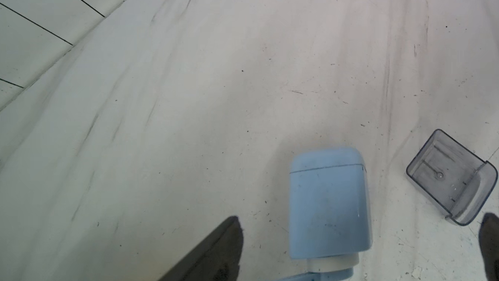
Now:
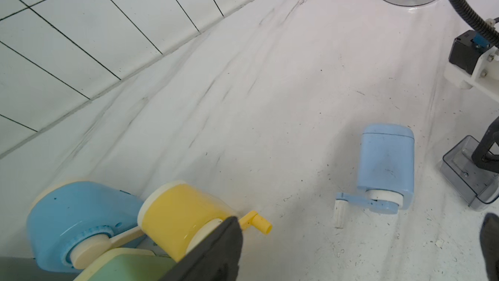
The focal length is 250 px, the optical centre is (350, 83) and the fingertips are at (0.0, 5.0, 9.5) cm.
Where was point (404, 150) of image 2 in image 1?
[349, 188]
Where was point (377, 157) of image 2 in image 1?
[312, 208]
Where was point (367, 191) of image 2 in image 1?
[305, 262]
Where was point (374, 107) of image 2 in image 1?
[316, 108]
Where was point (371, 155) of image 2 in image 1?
[303, 207]
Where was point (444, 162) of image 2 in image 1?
[410, 169]
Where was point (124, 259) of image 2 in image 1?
out of view
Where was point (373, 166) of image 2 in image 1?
[307, 223]
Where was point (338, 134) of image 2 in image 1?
[274, 156]
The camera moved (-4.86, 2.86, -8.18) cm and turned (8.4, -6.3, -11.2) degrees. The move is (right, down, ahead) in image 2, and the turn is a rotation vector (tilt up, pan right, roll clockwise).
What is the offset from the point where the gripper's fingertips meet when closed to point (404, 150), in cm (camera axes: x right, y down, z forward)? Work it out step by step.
In image 1: (349, 188)
Lens distortion: small
Corrected for the turn = (349, 188) rotated by (-8.4, 6.3, 11.2) degrees = (352, 235)
Parallax in y = 235 - 150 = 85 px
Pixels from centre = 235 - 83 = 152 px
Depth = (focal length × move down - pixels from centre × move ahead) / parallax = (250 × 2.86 - 152 × (-8.18)) / 85 = (715 - (-1243.36)) / 85 = 1958.36 / 85 = 23.0 cm
Right of the camera ≈ 5.0 cm
Down from the camera ≈ 5.8 cm
From the fingertips = (right, down, depth) - fingertips = (5.0, 5.8, 23.0) - (0.0, 5.0, 9.5) = (5.0, 0.8, 13.5) cm
Would the fingertips close on that exact spot? no
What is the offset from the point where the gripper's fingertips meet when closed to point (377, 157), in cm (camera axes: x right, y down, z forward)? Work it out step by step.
In image 1: (312, 208)
Lens distortion: small
Corrected for the turn = (312, 208) rotated by (-8.4, 6.3, 11.2) degrees = (309, 247)
Parallax in y = 247 - 157 = 90 px
Pixels from centre = 247 - 83 = 164 px
Depth = (focal length × move down - pixels from centre × move ahead) / parallax = (250 × 2.86 - 164 × (-8.18)) / 90 = (715 - (-1341.52)) / 90 = 2056.52 / 90 = 22.9 cm
Right of the camera ≈ 2.4 cm
Down from the camera ≈ 6.3 cm
From the fingertips = (right, down, depth) - fingertips = (2.4, 6.3, 22.9) - (0.0, 5.0, 9.5) = (2.4, 1.3, 13.4) cm
Would the fingertips close on that exact spot? no
